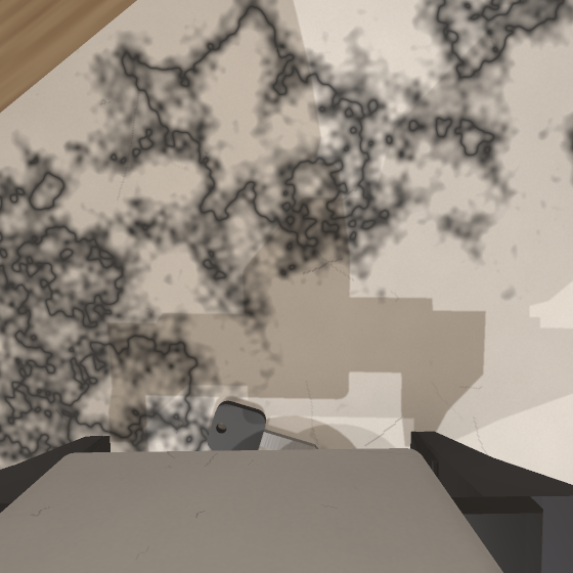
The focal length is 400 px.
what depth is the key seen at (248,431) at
14.7cm

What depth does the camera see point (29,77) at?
14.1cm

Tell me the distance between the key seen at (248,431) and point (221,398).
1.5cm

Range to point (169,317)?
14.7cm

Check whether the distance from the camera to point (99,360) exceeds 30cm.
no

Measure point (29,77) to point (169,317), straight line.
9.8cm

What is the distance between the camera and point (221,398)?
14.9cm

